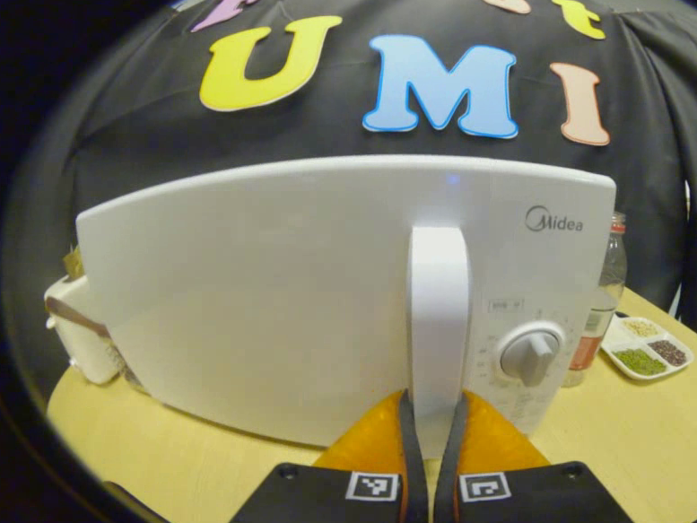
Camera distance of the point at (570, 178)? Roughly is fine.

10 centimeters

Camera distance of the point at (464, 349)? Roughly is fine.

10 centimeters

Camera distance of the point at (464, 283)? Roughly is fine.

10 centimeters

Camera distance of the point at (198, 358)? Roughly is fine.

19 centimeters

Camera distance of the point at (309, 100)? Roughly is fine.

55 centimeters

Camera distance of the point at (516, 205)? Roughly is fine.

11 centimeters

